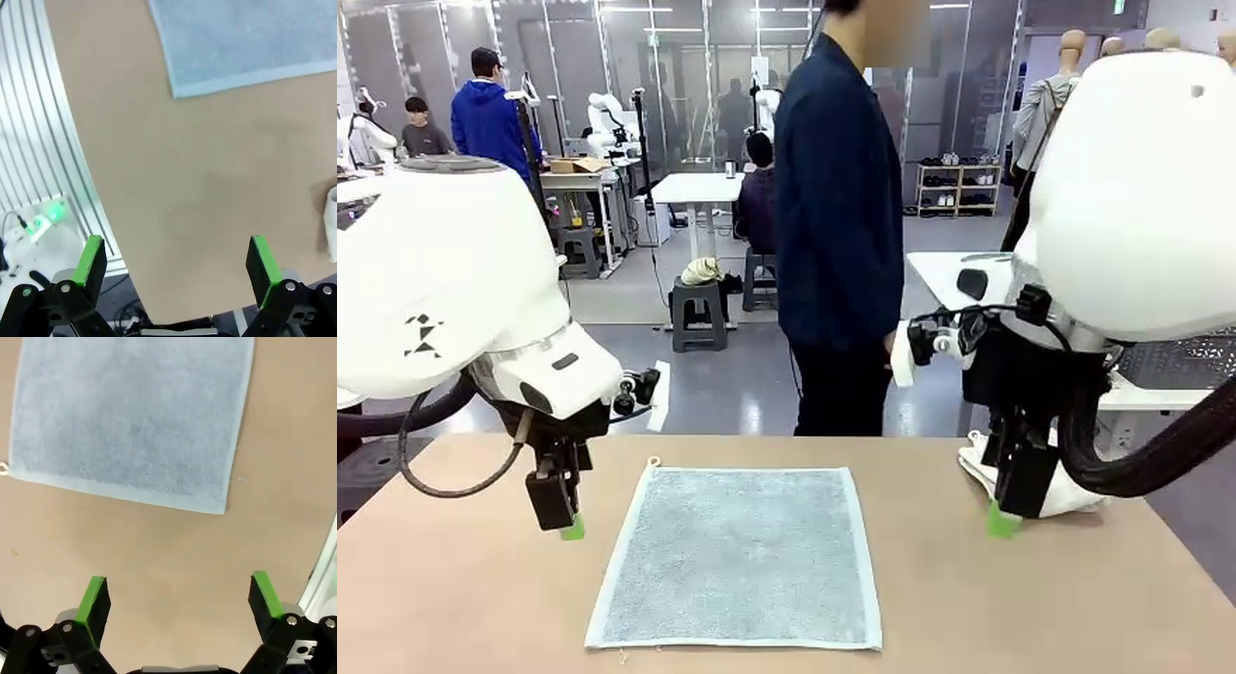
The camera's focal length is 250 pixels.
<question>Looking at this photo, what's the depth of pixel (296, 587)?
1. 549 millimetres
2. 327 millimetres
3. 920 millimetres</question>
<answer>2</answer>
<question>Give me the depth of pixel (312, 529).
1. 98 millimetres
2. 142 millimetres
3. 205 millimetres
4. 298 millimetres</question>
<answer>4</answer>
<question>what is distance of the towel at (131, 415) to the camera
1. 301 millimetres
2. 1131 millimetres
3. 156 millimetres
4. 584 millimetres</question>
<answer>1</answer>
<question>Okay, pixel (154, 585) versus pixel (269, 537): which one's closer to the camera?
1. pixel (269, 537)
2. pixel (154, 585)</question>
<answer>1</answer>
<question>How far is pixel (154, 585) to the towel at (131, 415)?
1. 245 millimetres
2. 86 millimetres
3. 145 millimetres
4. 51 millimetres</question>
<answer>1</answer>
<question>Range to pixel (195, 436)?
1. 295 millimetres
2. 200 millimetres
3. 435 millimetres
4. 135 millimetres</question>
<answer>1</answer>
